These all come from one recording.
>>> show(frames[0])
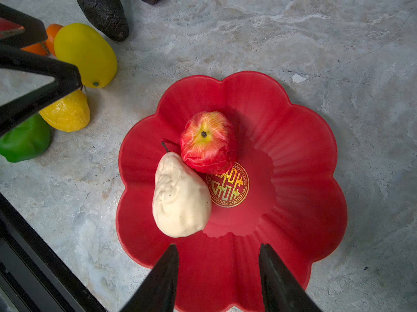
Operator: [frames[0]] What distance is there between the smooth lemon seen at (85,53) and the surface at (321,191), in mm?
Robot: approximately 334 mm
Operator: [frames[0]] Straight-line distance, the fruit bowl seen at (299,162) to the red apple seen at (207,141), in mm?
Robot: approximately 119 mm
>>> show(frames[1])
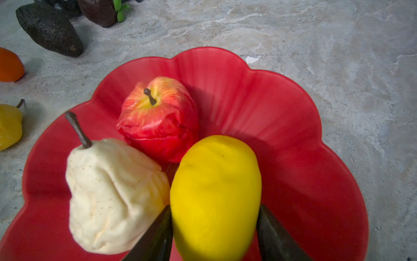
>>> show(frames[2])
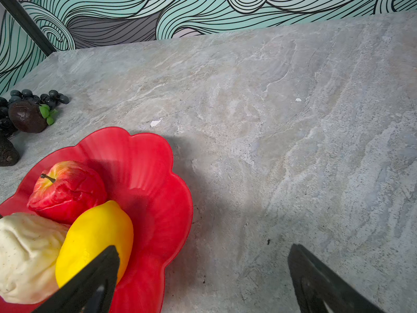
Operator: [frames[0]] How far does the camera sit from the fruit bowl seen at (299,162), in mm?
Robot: approximately 212 mm
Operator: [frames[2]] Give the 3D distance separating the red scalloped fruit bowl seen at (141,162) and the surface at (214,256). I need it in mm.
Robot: approximately 146 mm
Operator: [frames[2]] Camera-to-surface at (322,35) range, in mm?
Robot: approximately 375 mm
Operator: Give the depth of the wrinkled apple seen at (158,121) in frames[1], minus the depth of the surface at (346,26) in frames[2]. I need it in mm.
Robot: -270 mm
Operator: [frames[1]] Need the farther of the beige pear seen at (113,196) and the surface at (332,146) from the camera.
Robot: the surface at (332,146)
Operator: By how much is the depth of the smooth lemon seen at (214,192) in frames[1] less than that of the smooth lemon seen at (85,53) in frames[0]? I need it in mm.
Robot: 162 mm
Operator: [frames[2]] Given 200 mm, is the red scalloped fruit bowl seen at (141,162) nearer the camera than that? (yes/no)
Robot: no
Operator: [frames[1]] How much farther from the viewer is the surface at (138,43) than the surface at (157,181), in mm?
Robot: approximately 140 mm
